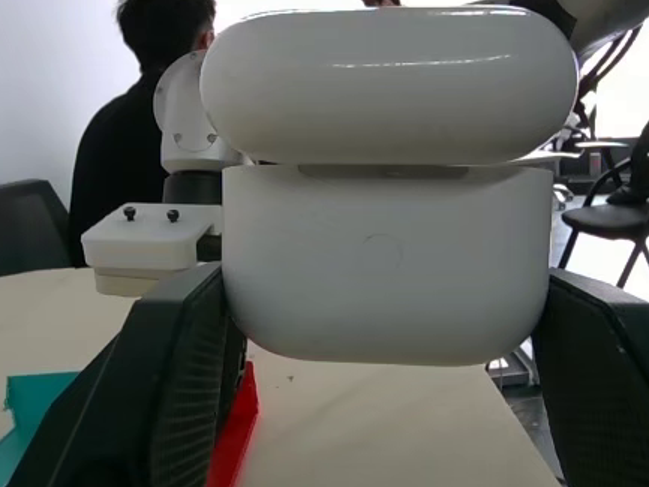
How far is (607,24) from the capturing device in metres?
0.313

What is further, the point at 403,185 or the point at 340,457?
the point at 340,457

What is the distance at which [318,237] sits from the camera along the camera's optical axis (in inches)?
3.40

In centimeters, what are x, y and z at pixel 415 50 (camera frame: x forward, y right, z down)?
(7.4, 1.1, -2.4)

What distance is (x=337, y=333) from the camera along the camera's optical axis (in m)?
0.088

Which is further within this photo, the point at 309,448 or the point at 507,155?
the point at 309,448

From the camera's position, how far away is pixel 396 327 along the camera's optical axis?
0.282 ft

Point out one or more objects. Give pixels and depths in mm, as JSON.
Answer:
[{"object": "white case", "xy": [391, 183], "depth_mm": 85}]

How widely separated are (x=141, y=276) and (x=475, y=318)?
6.29 inches

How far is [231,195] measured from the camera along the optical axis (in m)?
0.092

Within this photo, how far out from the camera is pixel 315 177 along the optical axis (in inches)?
3.40

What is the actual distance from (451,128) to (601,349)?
0.033 metres

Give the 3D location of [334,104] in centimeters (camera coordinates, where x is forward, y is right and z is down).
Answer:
(7.6, 0.1, -1.8)

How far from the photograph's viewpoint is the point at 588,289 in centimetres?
8.2

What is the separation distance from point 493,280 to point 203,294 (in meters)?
0.041

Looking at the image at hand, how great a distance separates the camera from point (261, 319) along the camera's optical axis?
90 millimetres

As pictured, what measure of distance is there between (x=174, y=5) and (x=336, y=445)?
87.6 cm
